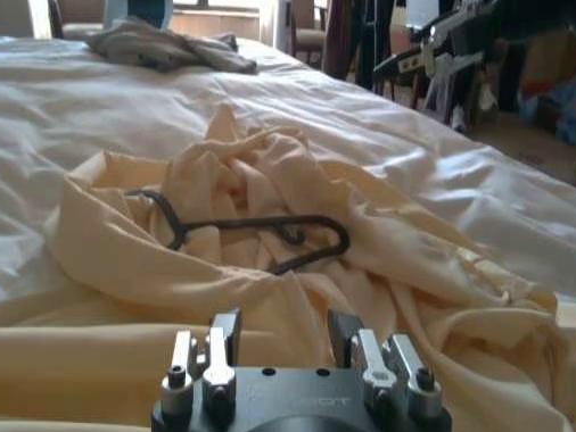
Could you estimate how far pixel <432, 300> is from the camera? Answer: 0.322 m
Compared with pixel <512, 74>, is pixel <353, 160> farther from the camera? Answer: no
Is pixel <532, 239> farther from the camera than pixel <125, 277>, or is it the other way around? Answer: pixel <532, 239>
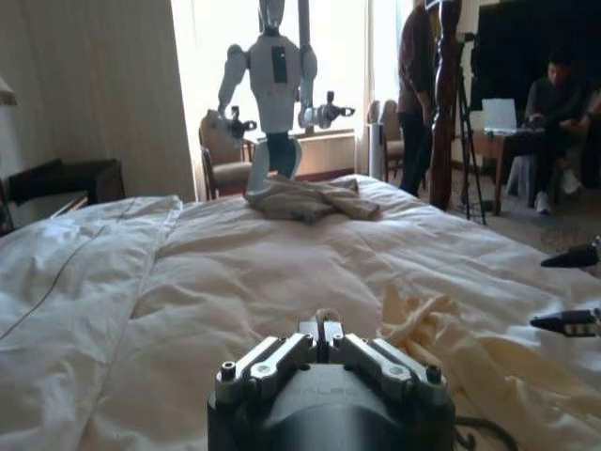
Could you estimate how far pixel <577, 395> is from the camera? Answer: 0.421 m
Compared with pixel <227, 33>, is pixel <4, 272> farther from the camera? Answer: no
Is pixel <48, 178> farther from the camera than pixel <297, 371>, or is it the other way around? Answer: pixel <48, 178>
